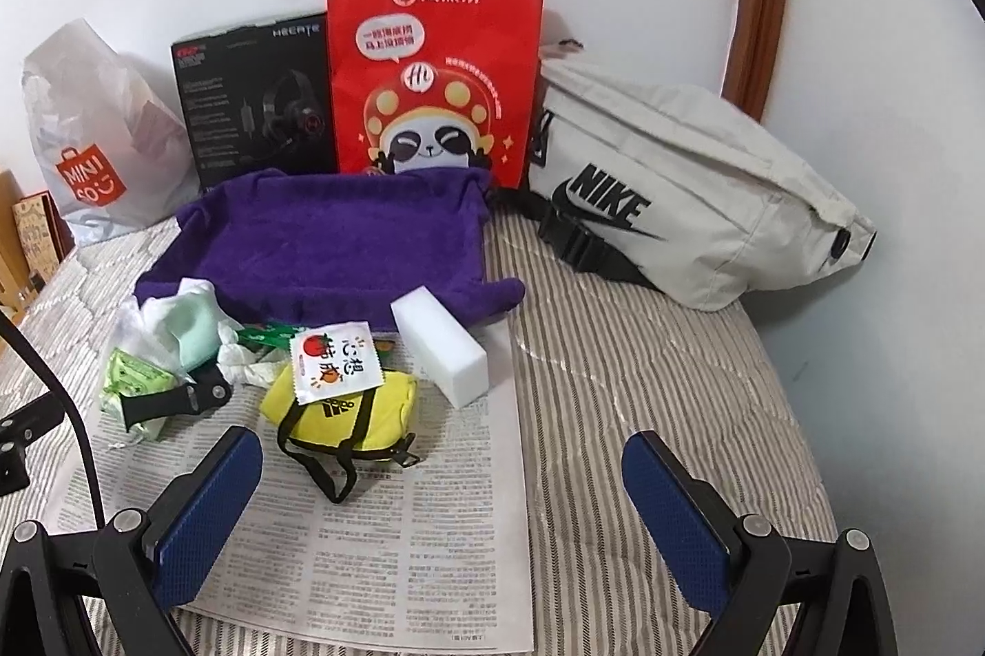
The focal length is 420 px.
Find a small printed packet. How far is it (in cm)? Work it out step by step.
Position in the image: (336, 358)
Endpoints: (293, 369), (376, 351)
Size in the image = sqrt((376 - 293)^2 + (369 - 351)^2) = 85 px
Actual size ≈ 6.3 cm
Distance from the camera = focal length * actual size / size in the image = 420 * 6.3 / 85 = 31.1 cm
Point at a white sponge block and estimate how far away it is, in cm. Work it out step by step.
Position in the image: (439, 343)
Endpoints: (399, 298), (483, 394)
Size in the image = sqrt((483 - 399)^2 + (394 - 298)^2) = 128 px
Actual size ≈ 9.3 cm
Distance from the camera = focal length * actual size / size in the image = 420 * 9.3 / 128 = 30.5 cm
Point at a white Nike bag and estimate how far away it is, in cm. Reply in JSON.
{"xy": [700, 209], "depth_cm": 32.5}
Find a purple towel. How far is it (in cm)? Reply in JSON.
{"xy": [313, 250], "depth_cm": 43.4}
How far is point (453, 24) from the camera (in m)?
0.372
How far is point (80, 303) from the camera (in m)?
0.381
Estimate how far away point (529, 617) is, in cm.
19.2
